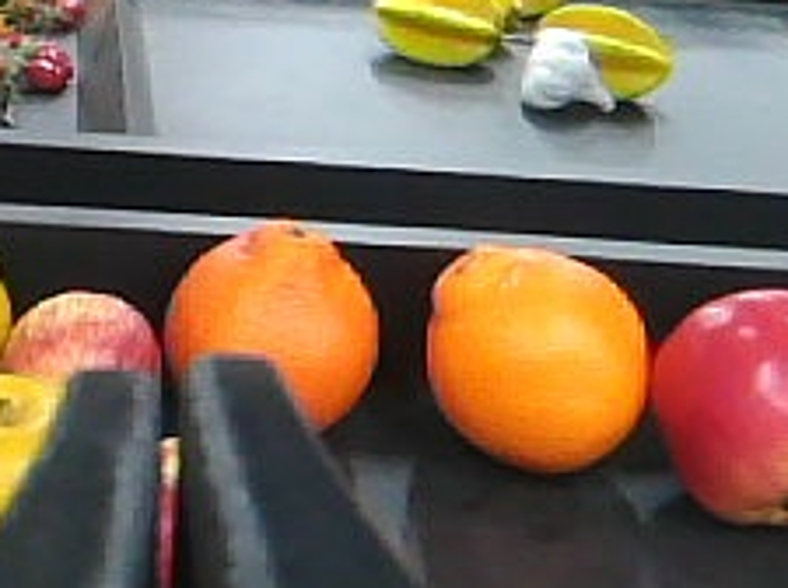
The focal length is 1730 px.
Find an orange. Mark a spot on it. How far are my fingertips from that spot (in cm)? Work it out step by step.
Where the fingertips would meet: at (179, 484), depth ≈ 12.0 cm
Orange: at (534, 330), depth ≈ 70.4 cm
Forward = object depth - fingertip depth = 70.4 - 12.0 = 58.4 cm
Right of the fingertips ≈ 14.5 cm
Down from the fingertips ≈ 8.3 cm
Distance = sqrt(forward^2 + right^2 + down^2) = sqrt(58.4^2 + 14.5^2 + 8.3^2) = 60.7 cm
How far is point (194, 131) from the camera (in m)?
1.121
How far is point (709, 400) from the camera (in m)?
0.686
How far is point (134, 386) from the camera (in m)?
0.114
